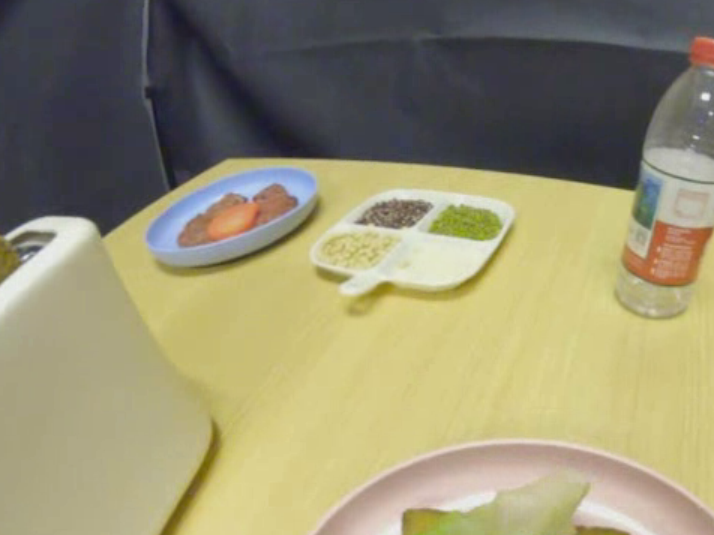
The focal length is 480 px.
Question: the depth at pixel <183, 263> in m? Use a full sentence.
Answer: Pixel <183, 263> is at a depth of 0.461 meters.

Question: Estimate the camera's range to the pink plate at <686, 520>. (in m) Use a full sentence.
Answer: The depth of the pink plate at <686, 520> is 0.144 meters.

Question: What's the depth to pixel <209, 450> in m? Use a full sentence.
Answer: The camera sees pixel <209, 450> at a depth of 0.282 meters.

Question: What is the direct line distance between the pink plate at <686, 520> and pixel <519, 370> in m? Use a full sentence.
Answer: From the pink plate at <686, 520> to pixel <519, 370> it is 0.158 meters.

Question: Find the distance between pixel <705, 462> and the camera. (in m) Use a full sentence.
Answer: Pixel <705, 462> lies at roughly 0.192 meters from the camera.

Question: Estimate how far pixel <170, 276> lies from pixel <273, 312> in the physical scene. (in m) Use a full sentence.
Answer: Pixel <170, 276> lies at a distance from pixel <273, 312> of about 0.162 meters.

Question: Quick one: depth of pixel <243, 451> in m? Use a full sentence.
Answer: Relative to the camera, pixel <243, 451> sits at a depth of 0.275 meters.

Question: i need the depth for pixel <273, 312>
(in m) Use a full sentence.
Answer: Pixel <273, 312> sits 0.399 meters from the camera.

